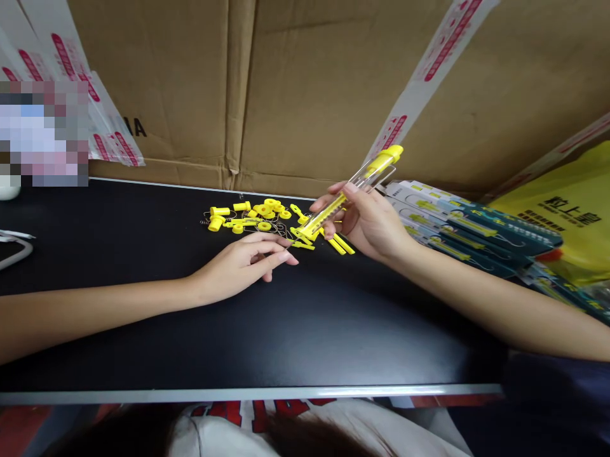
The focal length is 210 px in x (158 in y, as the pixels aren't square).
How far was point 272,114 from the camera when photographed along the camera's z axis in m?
0.316

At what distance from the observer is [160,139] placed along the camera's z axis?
295mm

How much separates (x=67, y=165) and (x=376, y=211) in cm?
46.3

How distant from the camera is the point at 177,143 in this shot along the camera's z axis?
31.0 centimetres

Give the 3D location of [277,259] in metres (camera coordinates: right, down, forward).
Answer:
(-0.033, 0.047, 0.234)

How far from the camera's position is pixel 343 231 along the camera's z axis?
0.291 meters

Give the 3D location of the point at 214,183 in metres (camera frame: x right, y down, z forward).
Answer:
(-0.182, -0.119, 0.388)

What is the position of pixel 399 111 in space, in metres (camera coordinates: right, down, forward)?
(0.132, -0.228, 0.355)

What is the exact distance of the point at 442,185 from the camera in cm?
50.5

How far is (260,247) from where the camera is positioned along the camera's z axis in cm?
22.8

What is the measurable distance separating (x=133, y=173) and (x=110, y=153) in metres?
0.055

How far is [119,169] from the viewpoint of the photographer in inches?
12.69

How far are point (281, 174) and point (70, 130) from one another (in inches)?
14.23

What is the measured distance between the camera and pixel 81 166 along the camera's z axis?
0.276 metres

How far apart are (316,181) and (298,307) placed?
12.19 inches

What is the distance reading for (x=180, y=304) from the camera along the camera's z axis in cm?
17.0

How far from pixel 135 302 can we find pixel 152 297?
0.014m
